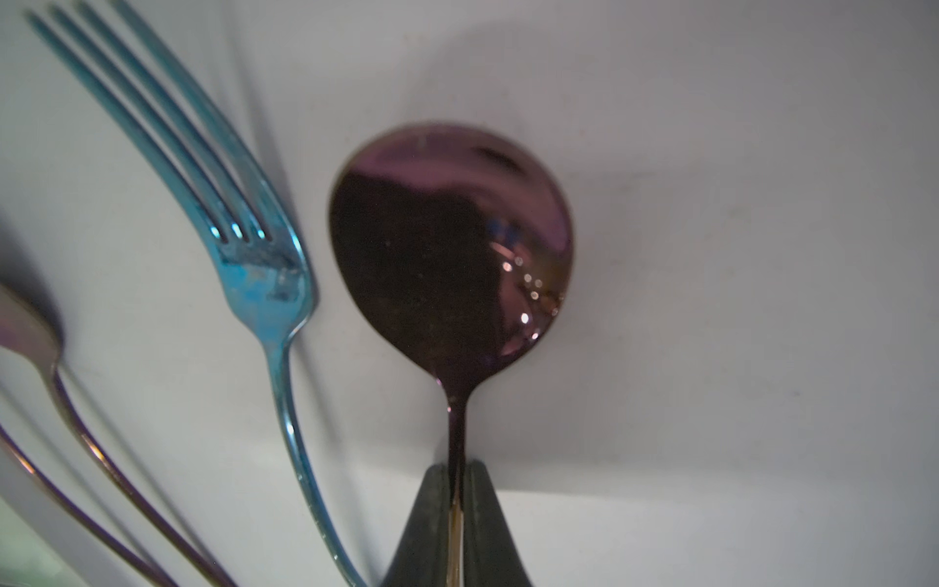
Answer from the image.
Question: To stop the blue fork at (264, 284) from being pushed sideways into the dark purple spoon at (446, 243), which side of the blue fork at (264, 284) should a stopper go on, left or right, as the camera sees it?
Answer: right

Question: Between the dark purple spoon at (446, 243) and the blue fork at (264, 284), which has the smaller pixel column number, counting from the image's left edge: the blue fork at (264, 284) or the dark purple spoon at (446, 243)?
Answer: the blue fork

